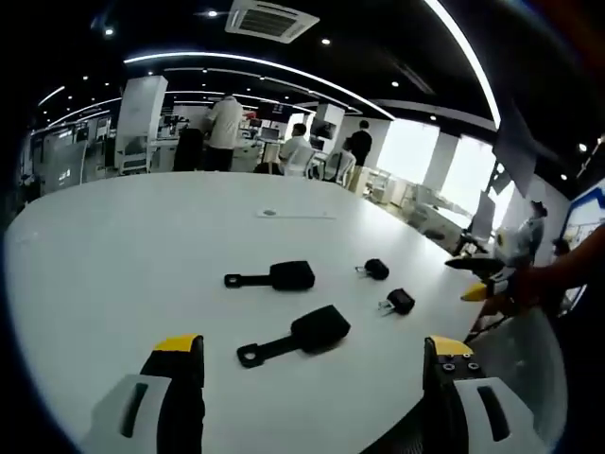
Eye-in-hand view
the surface at (332,279)/the surface at (164,284) farther from lens: surface at (332,279)
the surface at (207,211)/the surface at (295,201) farther from lens: surface at (295,201)
the surface at (166,263)/the surface at (455,348) farther from lens: surface at (166,263)
distance between the surface at (295,201) and the surface at (178,280) (m): 0.558
range to the surface at (178,280) (m): 0.278
Euclidean the surface at (207,211)–the surface at (166,263) (m): 0.262
